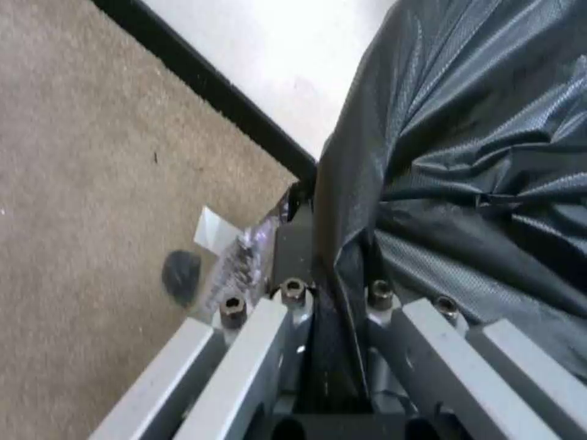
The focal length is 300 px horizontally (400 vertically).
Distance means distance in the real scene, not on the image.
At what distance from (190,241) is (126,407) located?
1.322 feet

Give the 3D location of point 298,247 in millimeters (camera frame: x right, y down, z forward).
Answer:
(2, 8, 120)

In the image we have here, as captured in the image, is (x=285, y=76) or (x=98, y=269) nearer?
(x=98, y=269)

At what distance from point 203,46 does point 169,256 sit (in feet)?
0.893

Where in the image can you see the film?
(465, 152)

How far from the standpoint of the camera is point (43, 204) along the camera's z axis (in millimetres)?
349

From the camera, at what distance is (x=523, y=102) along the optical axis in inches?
5.86

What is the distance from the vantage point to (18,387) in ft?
0.974

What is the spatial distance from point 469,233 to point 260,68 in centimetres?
44.0

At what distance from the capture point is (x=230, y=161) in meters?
0.547

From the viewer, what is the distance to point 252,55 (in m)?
0.500

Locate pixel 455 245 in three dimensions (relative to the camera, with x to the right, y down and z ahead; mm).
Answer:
(83, 9, 151)

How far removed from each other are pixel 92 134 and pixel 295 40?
0.316 meters

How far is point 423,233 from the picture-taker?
152 mm

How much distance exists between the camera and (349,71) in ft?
1.620

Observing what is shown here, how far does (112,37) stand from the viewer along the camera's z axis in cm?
46.9

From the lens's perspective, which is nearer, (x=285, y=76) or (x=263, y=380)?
(x=263, y=380)

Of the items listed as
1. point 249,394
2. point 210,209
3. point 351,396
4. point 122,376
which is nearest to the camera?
point 249,394
